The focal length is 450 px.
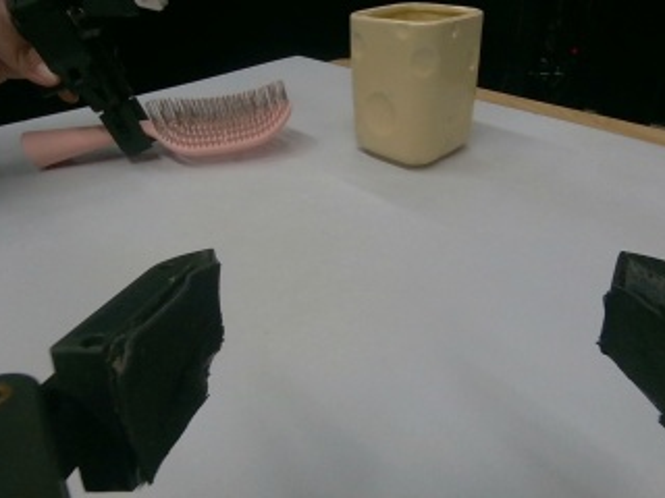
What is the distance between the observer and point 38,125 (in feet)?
1.679

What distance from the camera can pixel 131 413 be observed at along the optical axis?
64 millimetres

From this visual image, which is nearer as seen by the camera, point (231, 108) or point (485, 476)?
point (485, 476)

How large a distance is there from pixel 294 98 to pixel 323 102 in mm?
41

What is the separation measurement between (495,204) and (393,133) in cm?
9.7

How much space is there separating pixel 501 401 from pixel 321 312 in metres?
0.099

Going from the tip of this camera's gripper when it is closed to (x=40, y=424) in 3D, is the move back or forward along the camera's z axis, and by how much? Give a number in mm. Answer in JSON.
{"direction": "back", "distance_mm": 56}

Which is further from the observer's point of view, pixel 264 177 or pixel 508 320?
pixel 264 177

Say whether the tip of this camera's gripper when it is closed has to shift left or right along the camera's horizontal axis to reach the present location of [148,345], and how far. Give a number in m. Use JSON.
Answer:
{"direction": "left", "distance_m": 0.044}

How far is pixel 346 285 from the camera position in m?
0.254

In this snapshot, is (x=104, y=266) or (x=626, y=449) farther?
(x=104, y=266)

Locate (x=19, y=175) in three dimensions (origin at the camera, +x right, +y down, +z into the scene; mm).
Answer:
(-268, -64, 406)

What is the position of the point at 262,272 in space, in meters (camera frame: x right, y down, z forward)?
(-0.040, 0.014, 0.269)

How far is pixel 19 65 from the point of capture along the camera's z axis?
343mm

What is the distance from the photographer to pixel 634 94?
60.60 inches

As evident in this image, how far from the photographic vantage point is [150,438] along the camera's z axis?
6.9 centimetres

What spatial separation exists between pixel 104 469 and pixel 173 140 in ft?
1.178

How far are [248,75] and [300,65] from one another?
0.266ft

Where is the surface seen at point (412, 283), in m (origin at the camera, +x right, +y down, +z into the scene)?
(0.045, 0.019, 0.250)

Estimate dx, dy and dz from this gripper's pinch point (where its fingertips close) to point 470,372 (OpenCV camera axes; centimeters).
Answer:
(4.5, 4.9, 8.7)

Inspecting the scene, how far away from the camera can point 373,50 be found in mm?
327

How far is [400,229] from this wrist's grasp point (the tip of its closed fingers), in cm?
18.7

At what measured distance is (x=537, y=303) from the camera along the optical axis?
0.750ft

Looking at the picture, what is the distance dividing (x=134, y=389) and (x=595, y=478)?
0.165m

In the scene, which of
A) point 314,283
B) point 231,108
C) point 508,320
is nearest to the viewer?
point 508,320

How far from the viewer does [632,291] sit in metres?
0.078

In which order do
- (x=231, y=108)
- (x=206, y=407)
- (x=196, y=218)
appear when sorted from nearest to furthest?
(x=206, y=407), (x=196, y=218), (x=231, y=108)
